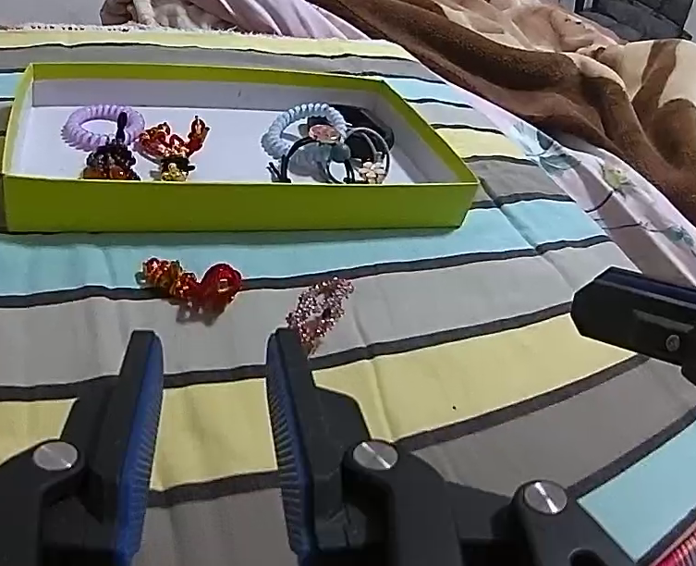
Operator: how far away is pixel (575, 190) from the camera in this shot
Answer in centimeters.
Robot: Its depth is about 60.5 centimeters.
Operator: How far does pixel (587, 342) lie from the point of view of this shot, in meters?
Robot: Close to 0.321 meters.
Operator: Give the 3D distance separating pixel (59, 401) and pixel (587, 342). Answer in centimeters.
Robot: Looks like 28.2 centimeters.
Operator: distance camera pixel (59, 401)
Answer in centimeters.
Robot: Looks like 19.7 centimeters.
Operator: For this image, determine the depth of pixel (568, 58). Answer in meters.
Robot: Estimated at 0.841 meters.
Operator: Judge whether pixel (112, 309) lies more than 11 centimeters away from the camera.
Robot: Yes
